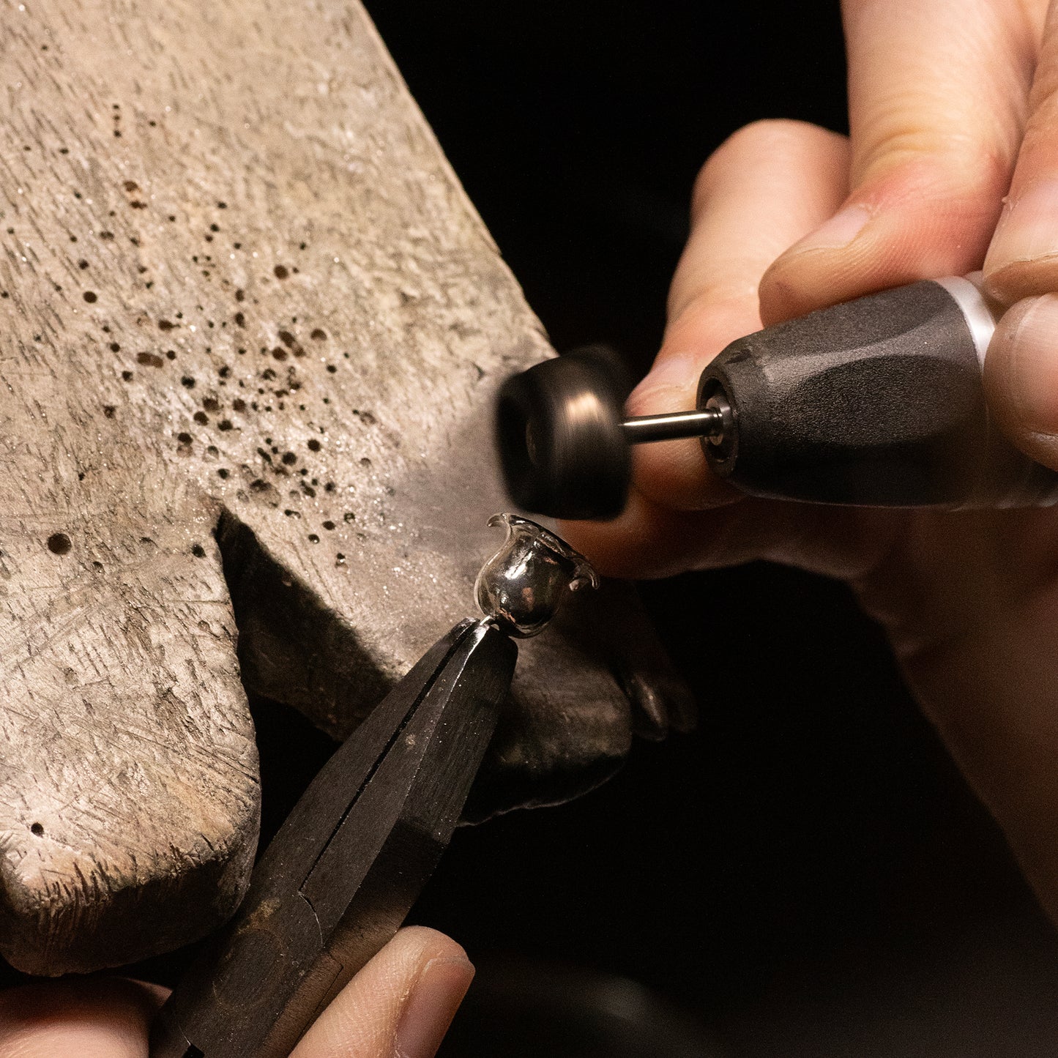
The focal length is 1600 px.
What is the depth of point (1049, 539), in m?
0.176
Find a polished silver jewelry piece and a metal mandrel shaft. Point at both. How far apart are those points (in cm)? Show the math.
Polished silver jewelry piece: pixel (529, 577), depth: about 15.9 cm
Metal mandrel shaft: pixel (673, 425), depth: about 15.7 cm
Offset across the image: about 2.1 cm
Depth offset = 15.9 - 15.7 = 0.2 cm
Total distance = sqrt(offset across the image^2 + depth offset^2) = sqrt(2.1^2 + 0.2^2) = 2.1 cm
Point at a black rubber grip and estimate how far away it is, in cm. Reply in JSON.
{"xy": [857, 404], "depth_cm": 15.2}
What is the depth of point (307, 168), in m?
0.200
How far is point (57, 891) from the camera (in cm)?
13.9
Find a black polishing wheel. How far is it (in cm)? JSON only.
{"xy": [566, 435], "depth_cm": 15.7}
